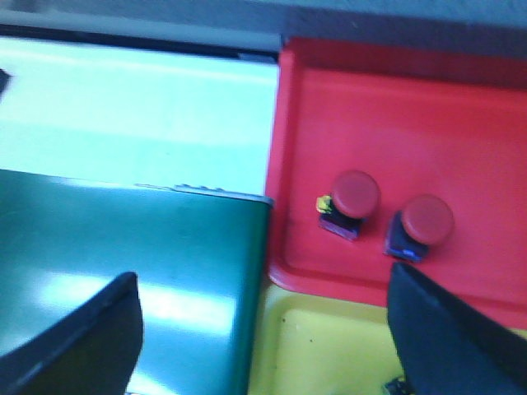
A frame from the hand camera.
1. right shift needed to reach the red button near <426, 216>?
yep
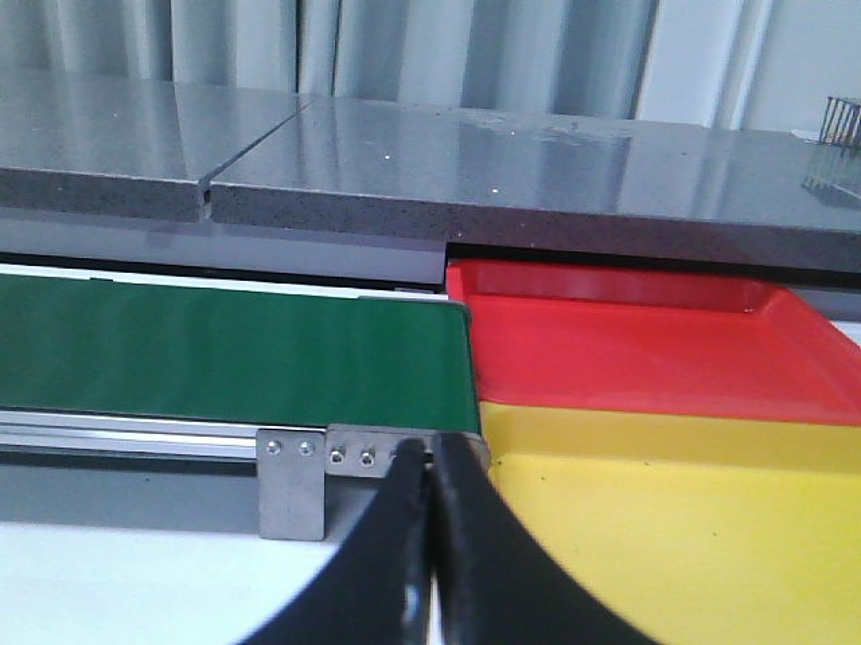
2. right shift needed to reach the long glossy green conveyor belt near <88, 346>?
nope
